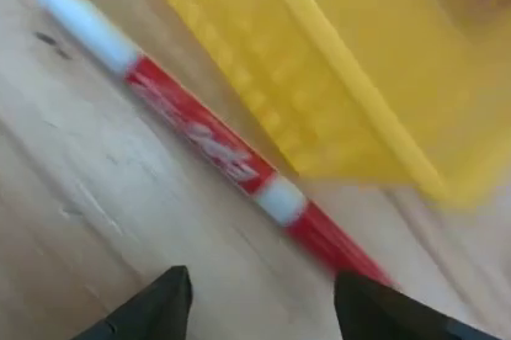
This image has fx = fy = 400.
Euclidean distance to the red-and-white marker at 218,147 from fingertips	38 millimetres
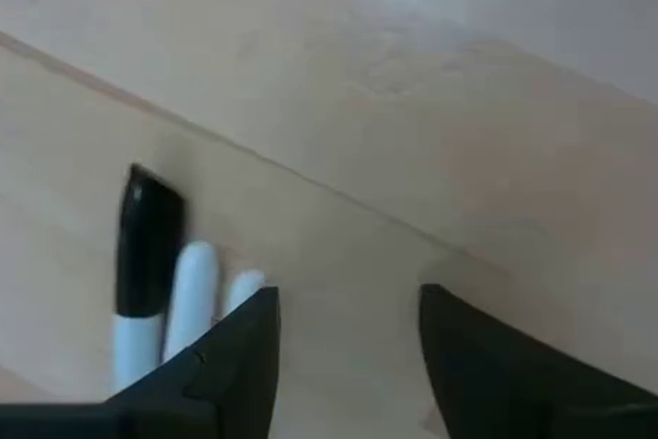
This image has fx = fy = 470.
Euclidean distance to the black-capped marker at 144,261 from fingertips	52 millimetres
